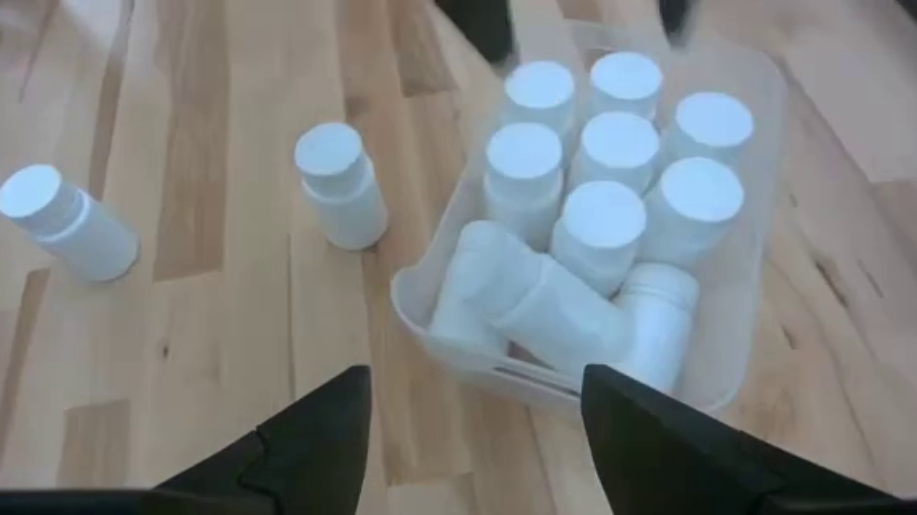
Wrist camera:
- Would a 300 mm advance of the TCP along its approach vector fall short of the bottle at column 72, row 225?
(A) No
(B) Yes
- (A) No
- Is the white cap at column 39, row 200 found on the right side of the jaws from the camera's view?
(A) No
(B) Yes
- (A) No
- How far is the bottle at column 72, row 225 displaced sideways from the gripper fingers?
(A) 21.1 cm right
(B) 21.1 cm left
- (B) 21.1 cm left
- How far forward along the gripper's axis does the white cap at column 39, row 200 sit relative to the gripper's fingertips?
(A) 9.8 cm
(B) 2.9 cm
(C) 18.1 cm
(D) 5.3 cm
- (C) 18.1 cm
